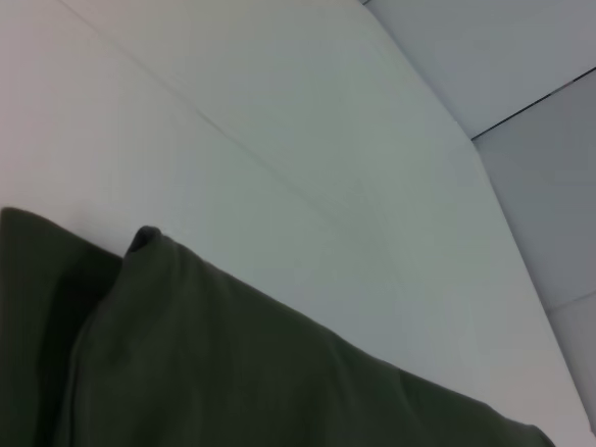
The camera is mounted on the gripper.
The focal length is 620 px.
How far is the surface at <508, 240> to the surface at <514, 268>?
(1) 8.4 centimetres (2) 2.0 centimetres (3) 4.1 centimetres (4) 1.0 centimetres

(1) 8.4 centimetres

What is the distance between the camera and the surface at <397, 239>?
(1) 55.9 centimetres (2) 87.1 centimetres

(1) 55.9 centimetres

What's the distance to the surface at <492, 172> from the camera position?
(1) 372.7 centimetres (2) 207.6 centimetres (3) 115.6 centimetres (4) 669.4 centimetres

(3) 115.6 centimetres

Would you say the surface at <163, 224> or the surface at <514, 268> is farther from the camera?
(1) the surface at <514, 268> (2) the surface at <163, 224>

(1) the surface at <514, 268>

what depth is the surface at <227, 435> at
(1) 11.8 centimetres (2) 24.1 centimetres

(2) 24.1 centimetres

camera to the surface at <585, 227> distance pls
(1) 400.7 centimetres (2) 201.3 centimetres (3) 101.1 centimetres

(3) 101.1 centimetres

